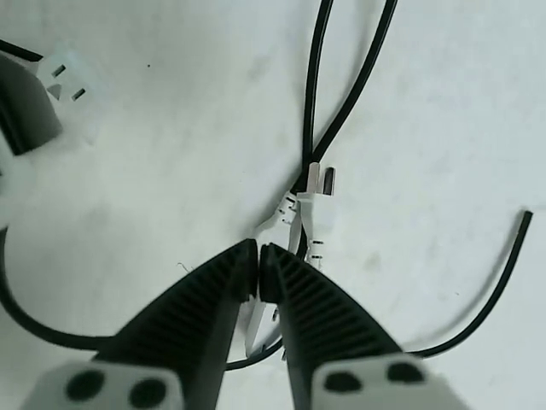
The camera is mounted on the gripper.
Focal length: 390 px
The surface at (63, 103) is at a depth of 198 millimeters.
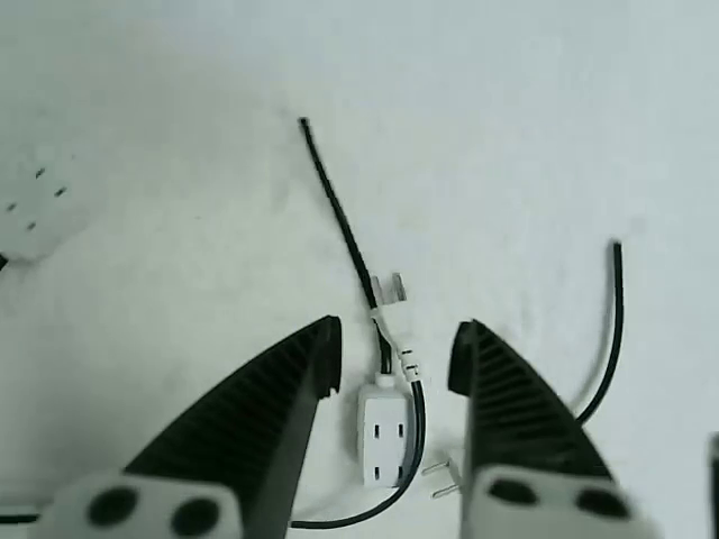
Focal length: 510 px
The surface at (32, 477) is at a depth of 283 millimeters.
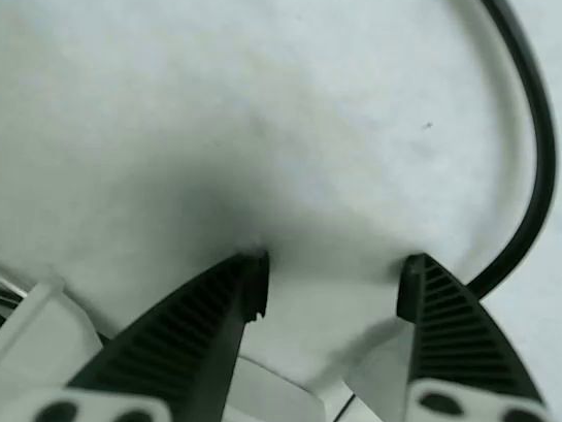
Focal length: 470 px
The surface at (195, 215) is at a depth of 118 millimeters.
